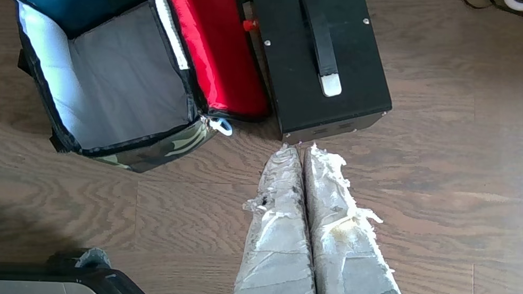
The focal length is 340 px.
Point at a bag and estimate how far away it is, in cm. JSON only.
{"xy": [138, 58], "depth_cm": 64.6}
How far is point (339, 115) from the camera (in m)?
0.490
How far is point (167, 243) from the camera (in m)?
0.623
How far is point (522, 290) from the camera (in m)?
0.606
